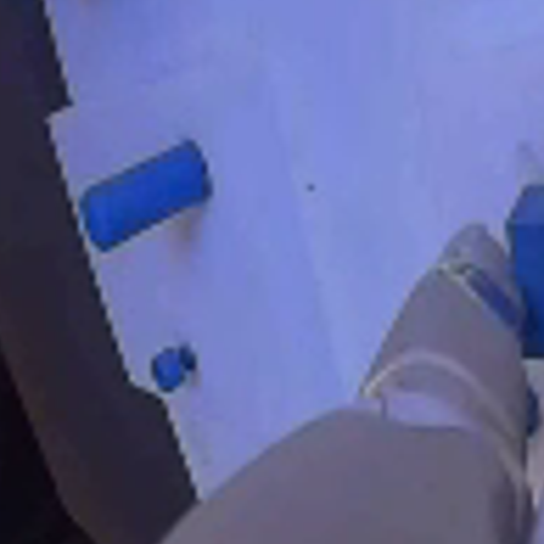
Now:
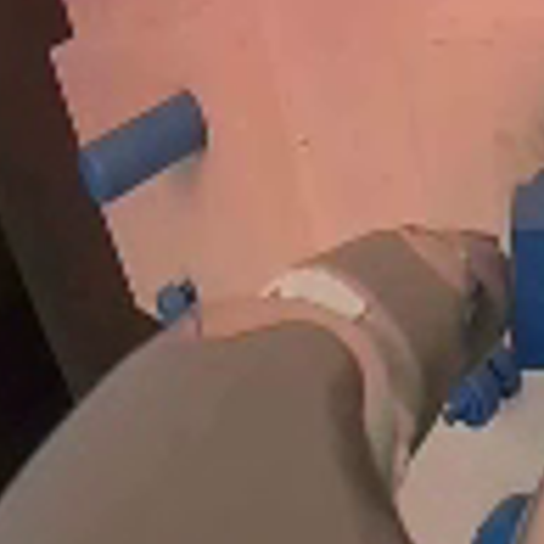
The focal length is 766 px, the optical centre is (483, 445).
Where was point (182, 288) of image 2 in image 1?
[179, 356]
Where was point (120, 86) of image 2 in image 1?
[119, 142]
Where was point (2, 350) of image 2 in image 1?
out of view
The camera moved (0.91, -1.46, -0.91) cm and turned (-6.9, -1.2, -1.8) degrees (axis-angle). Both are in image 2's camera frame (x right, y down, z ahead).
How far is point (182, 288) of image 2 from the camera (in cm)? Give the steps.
Same point in image 1: (179, 356)
Lens distortion: too large to triangulate
Estimated depth ≈ 27.3 cm
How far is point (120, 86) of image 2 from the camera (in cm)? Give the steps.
Same point in image 1: (119, 142)
Lens distortion: too large to triangulate
Estimated depth ≈ 24.8 cm
